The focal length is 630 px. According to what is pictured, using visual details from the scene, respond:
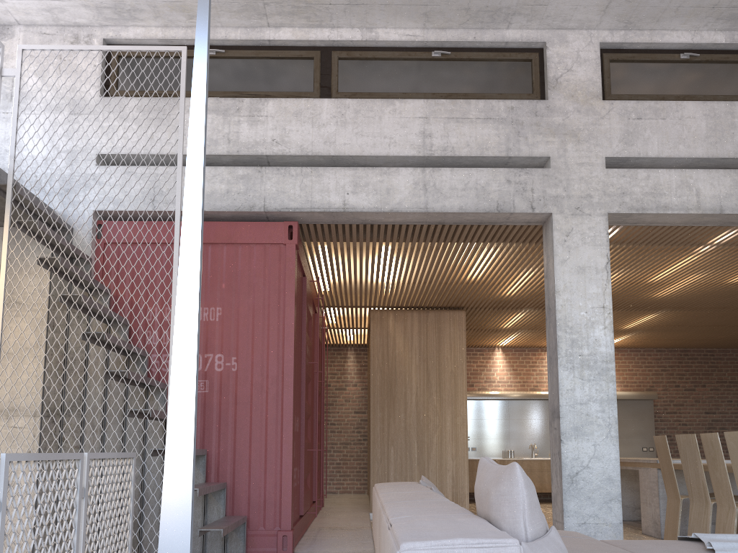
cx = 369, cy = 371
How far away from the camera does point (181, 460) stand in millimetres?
1868

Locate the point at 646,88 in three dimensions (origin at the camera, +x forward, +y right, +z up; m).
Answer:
(6.25, 2.75, 2.80)

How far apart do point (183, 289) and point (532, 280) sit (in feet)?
23.1

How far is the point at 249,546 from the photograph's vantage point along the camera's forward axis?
566 centimetres

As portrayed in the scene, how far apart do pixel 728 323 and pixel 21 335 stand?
1096 cm

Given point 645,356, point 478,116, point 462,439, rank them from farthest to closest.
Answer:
point 645,356, point 462,439, point 478,116

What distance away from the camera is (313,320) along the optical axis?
8619 millimetres

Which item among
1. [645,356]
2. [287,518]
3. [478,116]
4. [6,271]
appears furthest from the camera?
[645,356]

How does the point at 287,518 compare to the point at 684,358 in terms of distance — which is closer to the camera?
the point at 287,518

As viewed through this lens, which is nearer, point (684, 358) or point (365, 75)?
point (365, 75)

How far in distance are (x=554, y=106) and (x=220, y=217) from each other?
3392 millimetres

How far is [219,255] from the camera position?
236 inches

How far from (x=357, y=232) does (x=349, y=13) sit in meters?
2.07

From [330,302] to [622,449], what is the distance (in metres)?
7.19

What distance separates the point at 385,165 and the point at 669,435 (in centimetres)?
1030

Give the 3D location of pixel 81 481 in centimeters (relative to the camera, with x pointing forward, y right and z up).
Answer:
(373, -169, -65)

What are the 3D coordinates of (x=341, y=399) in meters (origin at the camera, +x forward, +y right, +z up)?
(13.62, -0.58, -0.61)

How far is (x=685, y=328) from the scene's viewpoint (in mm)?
11656

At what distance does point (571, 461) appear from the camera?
568 centimetres

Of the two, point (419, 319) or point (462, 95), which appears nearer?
point (462, 95)

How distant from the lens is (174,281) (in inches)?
190

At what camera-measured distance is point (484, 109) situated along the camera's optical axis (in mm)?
6089

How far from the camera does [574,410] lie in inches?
226
